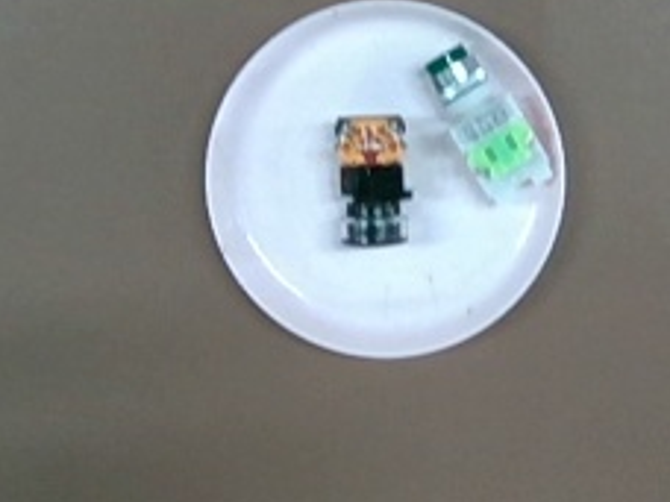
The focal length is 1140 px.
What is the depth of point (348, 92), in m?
0.60
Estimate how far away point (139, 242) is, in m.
0.60
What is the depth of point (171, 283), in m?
0.60
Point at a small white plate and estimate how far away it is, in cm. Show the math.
Location: (415, 297)
Edges: (207, 179), (565, 179)
Apparent size = 565 - 207 = 358 px
Physical size ~ 18.7 cm
Depth = focal length * physical size / apparent size = 1140 * 18.7 / 358 = 59.5 cm
